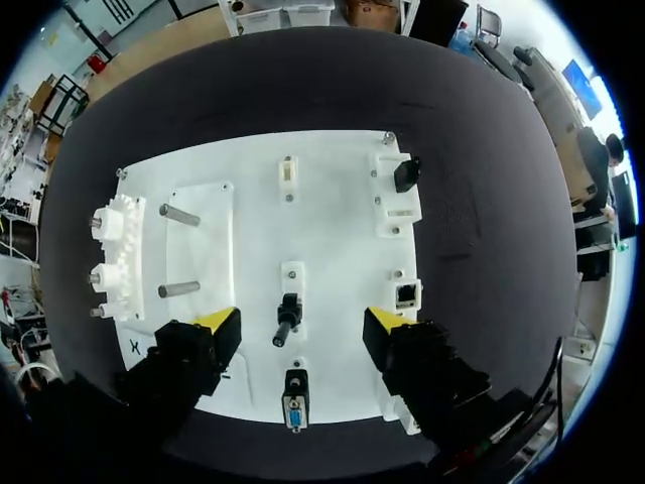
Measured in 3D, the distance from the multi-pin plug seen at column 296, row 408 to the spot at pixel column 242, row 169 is 17.6cm.
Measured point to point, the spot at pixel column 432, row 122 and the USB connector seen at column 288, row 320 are 22.7cm apart.
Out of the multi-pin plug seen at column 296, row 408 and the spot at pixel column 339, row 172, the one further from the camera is the spot at pixel column 339, row 172.
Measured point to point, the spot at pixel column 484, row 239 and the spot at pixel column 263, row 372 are 23.3cm apart.
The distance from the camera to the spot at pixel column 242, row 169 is 16.1cm.
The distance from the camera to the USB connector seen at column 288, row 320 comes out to 11.7cm.
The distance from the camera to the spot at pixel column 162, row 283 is 14.8cm.
